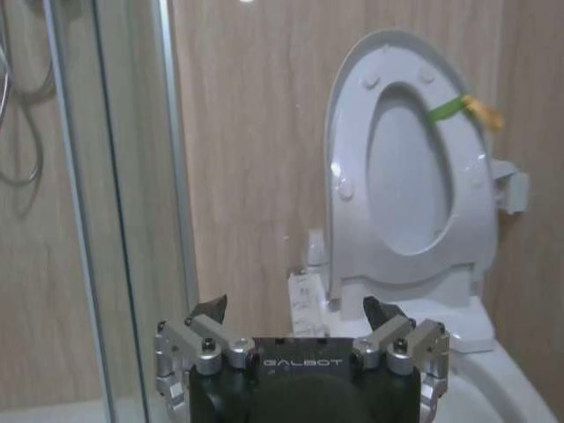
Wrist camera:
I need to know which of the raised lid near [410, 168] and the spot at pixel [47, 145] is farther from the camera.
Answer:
the spot at pixel [47, 145]
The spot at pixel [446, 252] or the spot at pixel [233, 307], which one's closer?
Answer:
the spot at pixel [446, 252]
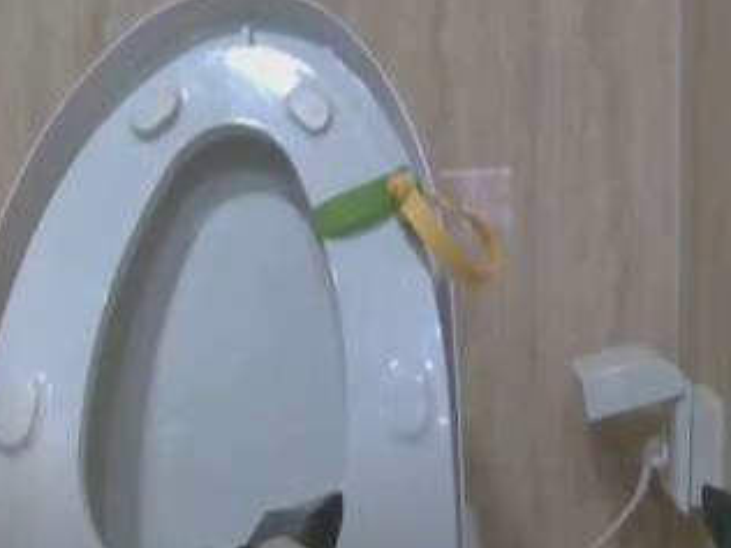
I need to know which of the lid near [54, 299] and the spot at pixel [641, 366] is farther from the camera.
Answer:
the spot at pixel [641, 366]
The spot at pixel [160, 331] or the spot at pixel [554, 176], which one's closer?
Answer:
the spot at pixel [160, 331]
